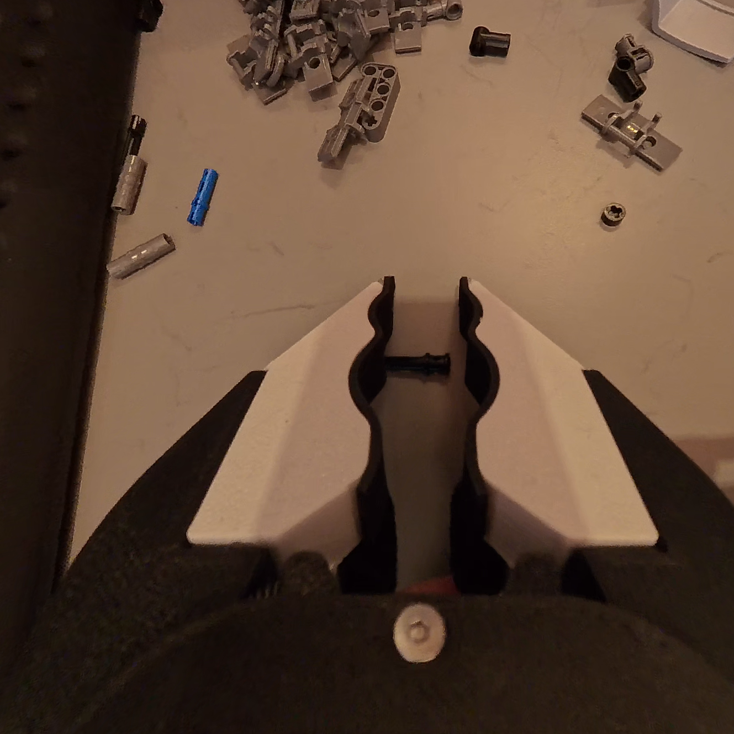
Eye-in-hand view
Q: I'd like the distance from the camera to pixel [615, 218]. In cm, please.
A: Approximately 14.3cm.
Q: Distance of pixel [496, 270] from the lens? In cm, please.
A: Approximately 15.4cm.
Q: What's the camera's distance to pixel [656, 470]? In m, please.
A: Approximately 0.069m.
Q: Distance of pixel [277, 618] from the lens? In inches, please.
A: Approximately 2.2in.
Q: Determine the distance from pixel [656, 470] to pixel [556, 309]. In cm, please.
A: Approximately 8.8cm.
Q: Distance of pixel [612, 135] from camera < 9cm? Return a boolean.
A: False
